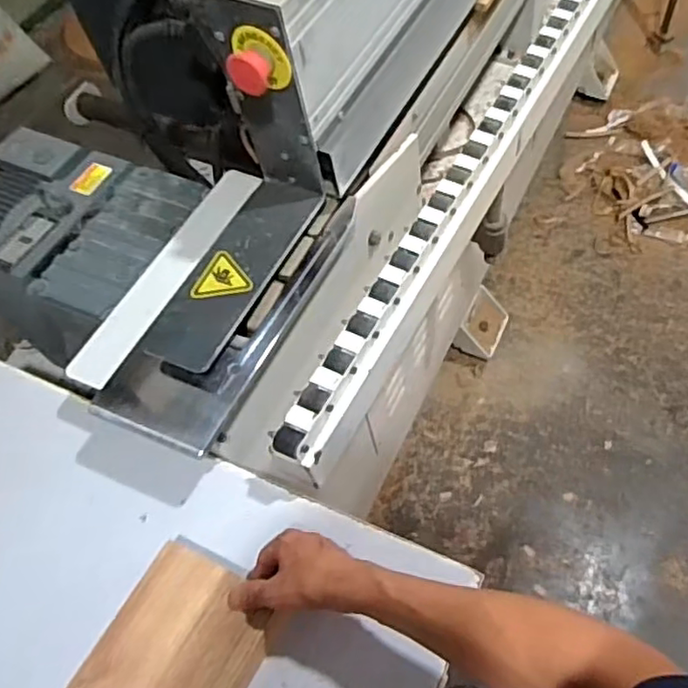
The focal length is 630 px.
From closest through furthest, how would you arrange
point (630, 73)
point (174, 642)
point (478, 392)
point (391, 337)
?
1. point (174, 642)
2. point (391, 337)
3. point (478, 392)
4. point (630, 73)

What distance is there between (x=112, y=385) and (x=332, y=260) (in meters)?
0.288

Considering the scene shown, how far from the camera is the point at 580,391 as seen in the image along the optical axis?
66.81 inches

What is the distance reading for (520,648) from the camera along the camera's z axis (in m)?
0.416

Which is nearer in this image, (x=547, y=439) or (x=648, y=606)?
(x=648, y=606)

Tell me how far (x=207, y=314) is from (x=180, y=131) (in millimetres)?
733

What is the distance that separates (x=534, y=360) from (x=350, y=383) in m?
1.200

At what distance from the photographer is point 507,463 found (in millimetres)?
1615

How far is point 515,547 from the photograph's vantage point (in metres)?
1.504

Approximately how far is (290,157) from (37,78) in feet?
7.057

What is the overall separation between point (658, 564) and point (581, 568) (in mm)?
195

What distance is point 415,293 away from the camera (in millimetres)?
757

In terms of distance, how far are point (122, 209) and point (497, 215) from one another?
55.1 centimetres

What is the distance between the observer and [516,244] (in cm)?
197.2

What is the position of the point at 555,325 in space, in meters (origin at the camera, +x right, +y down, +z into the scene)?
(0.634, -0.055, 1.816)

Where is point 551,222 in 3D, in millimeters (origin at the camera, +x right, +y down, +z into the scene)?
(691, -402, 2044)

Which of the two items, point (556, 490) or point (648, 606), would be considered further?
point (556, 490)

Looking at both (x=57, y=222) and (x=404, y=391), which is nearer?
(x=57, y=222)

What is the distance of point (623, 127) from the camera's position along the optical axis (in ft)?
7.151

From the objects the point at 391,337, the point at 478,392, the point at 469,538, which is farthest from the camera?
the point at 478,392

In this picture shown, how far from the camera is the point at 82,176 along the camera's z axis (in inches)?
35.63

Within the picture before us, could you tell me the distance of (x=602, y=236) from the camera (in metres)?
1.980

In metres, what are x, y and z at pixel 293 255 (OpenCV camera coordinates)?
(-0.053, -0.101, 0.766)
